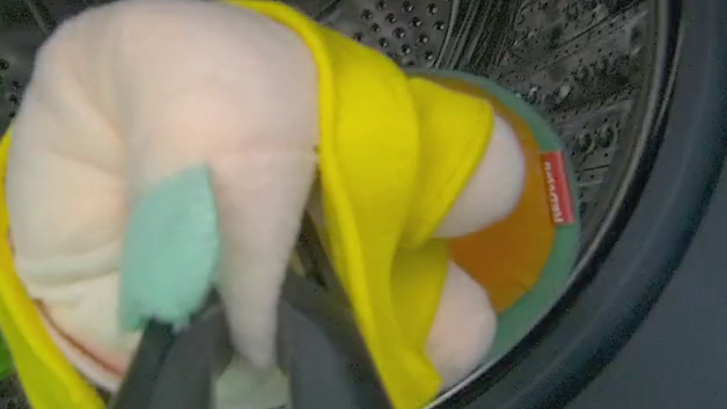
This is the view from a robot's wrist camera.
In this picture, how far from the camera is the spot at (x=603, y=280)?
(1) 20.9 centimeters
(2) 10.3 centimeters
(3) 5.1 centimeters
(1)

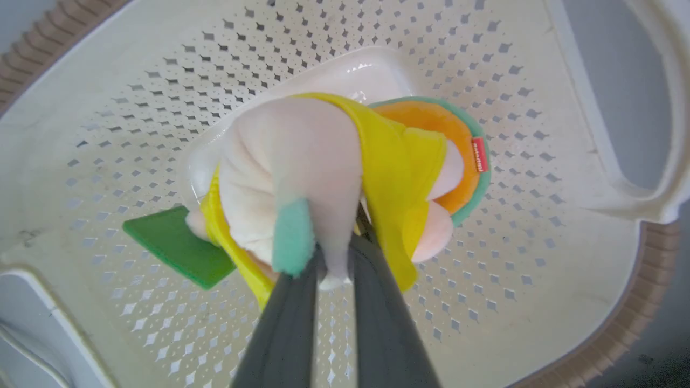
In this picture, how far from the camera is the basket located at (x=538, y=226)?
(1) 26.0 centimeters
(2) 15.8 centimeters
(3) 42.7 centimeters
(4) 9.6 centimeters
(2)

